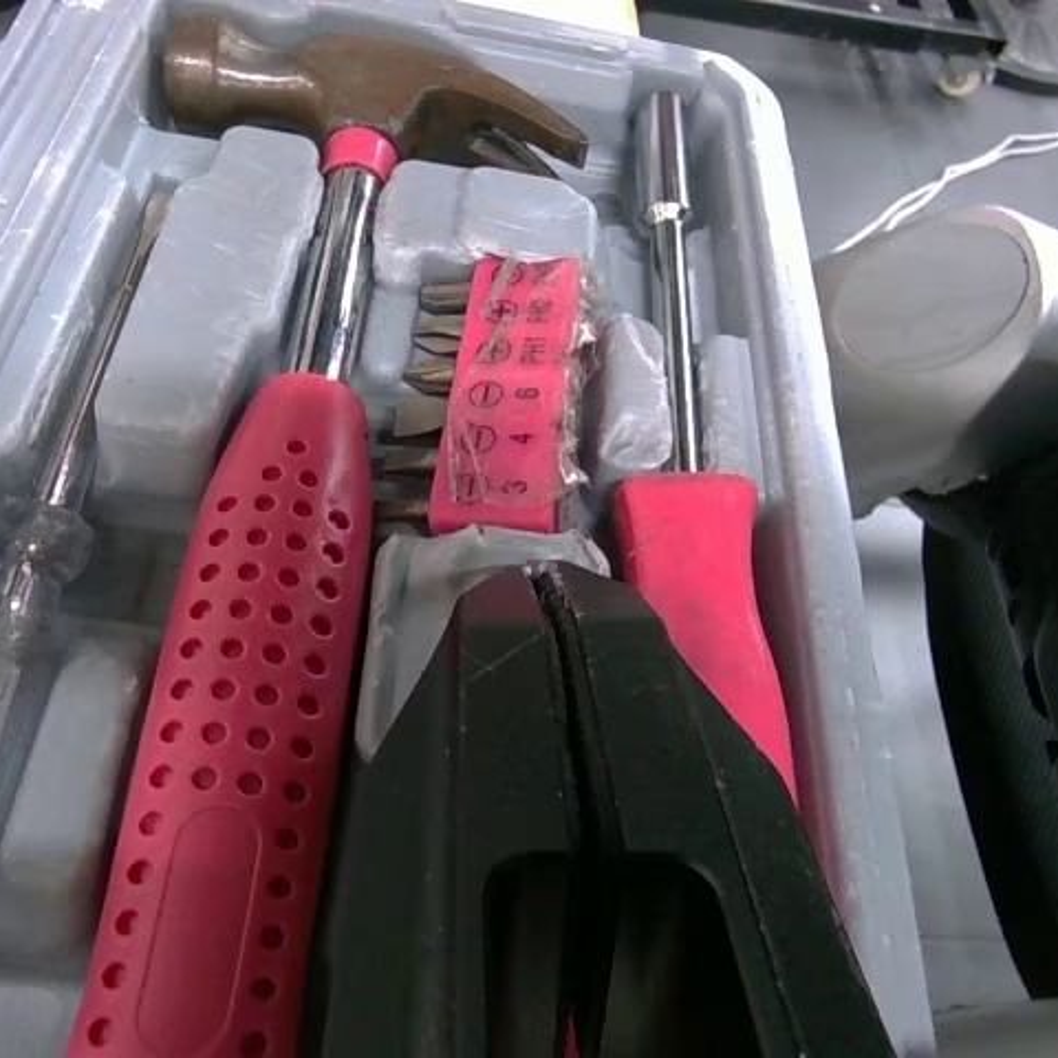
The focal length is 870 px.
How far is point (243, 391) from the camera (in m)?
0.12
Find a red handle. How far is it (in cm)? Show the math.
Position in the image: (219, 858)
Endpoints: (148, 706), (339, 750)
Size in the image = √((339 − 148)² + (750 − 706)²) = 196 px
True size ≈ 2.0 cm
Depth = focal length × true size / size in the image = 870 × 2.0 / 196 = 8.9 cm
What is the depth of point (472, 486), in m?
0.11
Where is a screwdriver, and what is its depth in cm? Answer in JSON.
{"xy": [684, 523], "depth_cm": 11.2}
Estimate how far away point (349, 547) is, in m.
0.10
